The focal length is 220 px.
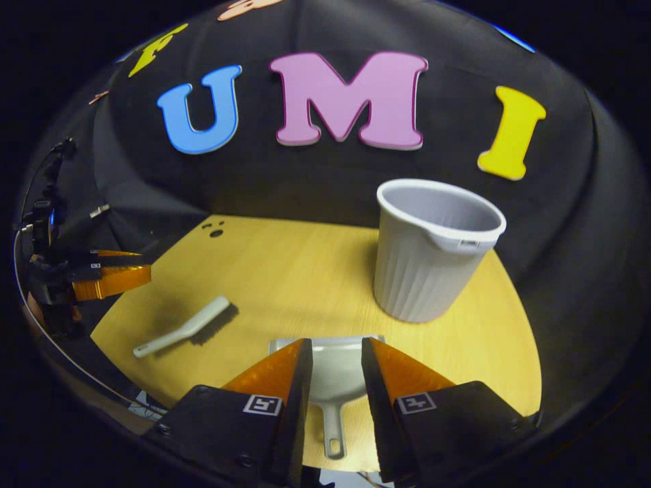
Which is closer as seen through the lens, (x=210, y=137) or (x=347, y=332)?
(x=347, y=332)

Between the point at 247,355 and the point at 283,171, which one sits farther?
the point at 283,171

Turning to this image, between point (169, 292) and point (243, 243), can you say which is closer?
point (169, 292)

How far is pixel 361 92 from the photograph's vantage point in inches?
13.18

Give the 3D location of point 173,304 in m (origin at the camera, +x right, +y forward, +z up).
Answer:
(-0.400, 0.449, -0.176)

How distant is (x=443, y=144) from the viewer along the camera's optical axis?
371 millimetres

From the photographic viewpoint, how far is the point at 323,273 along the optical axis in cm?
52.0

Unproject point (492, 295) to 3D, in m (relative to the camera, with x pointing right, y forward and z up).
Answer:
(0.392, 0.387, -0.135)

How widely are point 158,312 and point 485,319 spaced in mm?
786

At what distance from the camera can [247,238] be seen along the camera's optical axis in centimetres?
67.5

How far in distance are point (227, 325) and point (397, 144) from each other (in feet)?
1.890

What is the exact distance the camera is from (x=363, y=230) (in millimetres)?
663

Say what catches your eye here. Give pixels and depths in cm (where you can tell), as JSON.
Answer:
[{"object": "broom", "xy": [184, 328], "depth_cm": 32.8}, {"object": "garbage bin", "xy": [430, 251], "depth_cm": 22.9}, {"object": "dustpan", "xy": [333, 376]}]

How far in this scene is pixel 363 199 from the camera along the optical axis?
0.573 m

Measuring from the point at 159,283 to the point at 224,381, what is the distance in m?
0.425

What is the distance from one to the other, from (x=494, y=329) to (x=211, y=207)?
959mm

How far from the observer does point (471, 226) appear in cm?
32.4

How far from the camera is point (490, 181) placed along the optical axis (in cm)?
38.9
